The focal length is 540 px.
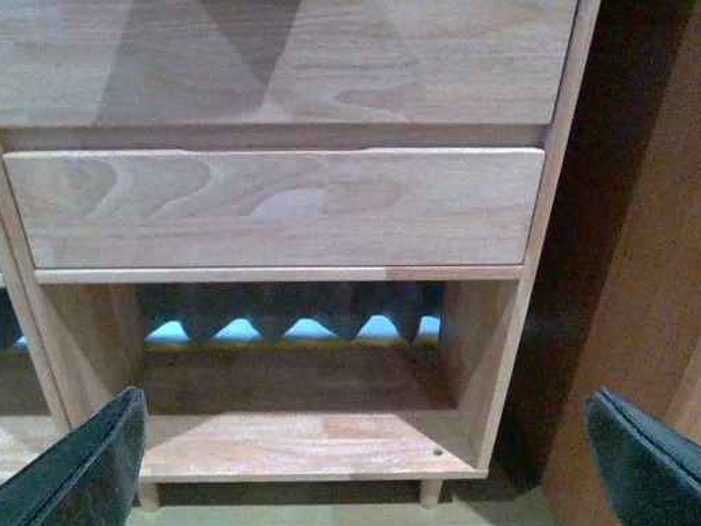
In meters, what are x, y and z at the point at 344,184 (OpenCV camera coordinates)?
(-0.006, -0.070, 0.484)

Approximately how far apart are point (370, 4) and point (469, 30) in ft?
0.261

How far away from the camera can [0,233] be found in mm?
484

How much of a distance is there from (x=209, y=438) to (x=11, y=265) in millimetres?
381

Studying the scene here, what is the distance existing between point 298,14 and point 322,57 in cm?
3.6

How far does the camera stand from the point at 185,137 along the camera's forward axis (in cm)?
45.5

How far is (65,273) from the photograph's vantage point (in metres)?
0.512

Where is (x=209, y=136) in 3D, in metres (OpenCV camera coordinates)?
(-0.119, -0.107, 0.456)

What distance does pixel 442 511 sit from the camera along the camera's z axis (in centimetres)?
77.7

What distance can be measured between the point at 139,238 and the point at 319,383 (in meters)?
0.457

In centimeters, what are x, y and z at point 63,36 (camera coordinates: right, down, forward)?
(-22.0, -17.4, 40.7)

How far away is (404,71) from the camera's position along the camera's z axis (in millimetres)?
439

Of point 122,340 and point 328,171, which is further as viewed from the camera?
point 122,340

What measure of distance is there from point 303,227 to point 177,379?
49.8cm

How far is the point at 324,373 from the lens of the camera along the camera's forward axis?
895 mm

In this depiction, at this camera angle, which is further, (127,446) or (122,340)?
(122,340)

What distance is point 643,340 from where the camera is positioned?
562 mm

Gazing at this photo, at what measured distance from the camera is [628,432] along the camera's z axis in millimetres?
91

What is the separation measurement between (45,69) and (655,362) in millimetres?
611

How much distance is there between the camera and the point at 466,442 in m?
0.751

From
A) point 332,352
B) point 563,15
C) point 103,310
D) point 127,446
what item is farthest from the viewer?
point 332,352

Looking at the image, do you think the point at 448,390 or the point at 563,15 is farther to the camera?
the point at 448,390

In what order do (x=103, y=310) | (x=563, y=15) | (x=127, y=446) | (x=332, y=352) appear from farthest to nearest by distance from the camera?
(x=332, y=352) → (x=103, y=310) → (x=563, y=15) → (x=127, y=446)
